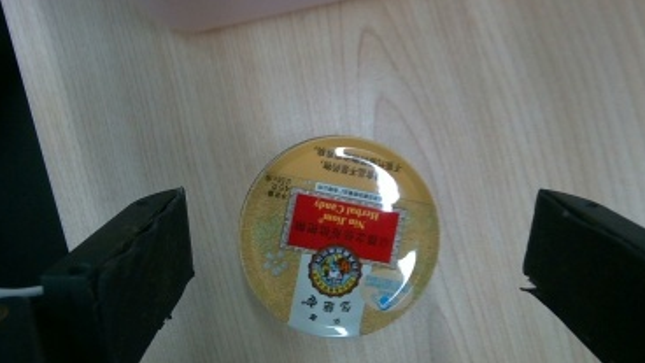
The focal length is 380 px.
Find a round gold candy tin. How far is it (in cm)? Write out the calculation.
Position in the image: (340, 216)
Opposite edges: (339, 137), (339, 335)
Apparent size = 335 - 137 = 198 px
Physical size ≈ 6.8 cm
Distance = focal length × physical size / apparent size = 380 × 6.8 / 198 = 13.1 cm
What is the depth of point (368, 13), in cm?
15.5
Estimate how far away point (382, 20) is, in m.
0.155
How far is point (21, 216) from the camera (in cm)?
21.4
